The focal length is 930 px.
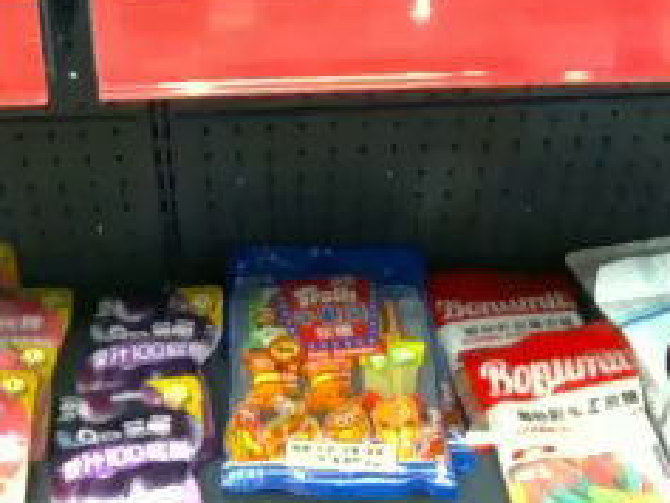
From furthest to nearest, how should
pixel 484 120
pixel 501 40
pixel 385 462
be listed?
pixel 484 120
pixel 385 462
pixel 501 40

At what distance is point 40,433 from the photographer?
2.188ft

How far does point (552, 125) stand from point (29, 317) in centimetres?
44.9

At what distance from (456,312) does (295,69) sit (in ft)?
1.559

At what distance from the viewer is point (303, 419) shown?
2.148ft

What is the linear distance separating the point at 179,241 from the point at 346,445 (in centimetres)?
24.8

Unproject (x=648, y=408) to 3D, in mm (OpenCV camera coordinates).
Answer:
(229, 117, 690)

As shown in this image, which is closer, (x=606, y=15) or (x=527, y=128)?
(x=606, y=15)

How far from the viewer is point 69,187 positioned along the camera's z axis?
0.738 metres

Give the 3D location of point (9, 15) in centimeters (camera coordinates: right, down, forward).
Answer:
(-11.4, -8.2, 32.3)

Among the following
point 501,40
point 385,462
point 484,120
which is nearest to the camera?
point 501,40

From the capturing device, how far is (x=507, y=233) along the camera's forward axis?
2.710ft

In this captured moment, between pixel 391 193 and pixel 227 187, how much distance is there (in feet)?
0.447

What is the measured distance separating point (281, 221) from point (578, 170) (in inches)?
9.83

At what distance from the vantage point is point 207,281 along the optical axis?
32.06 inches

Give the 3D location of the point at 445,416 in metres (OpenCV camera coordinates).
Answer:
(0.080, 0.123, 0.685)

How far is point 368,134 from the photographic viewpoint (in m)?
0.743

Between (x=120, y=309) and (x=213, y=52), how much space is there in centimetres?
46.7

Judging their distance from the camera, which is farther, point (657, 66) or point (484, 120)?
point (484, 120)

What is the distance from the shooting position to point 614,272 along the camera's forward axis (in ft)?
2.437

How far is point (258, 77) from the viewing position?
33.1cm

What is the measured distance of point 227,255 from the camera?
0.783 metres

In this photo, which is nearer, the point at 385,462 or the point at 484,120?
the point at 385,462
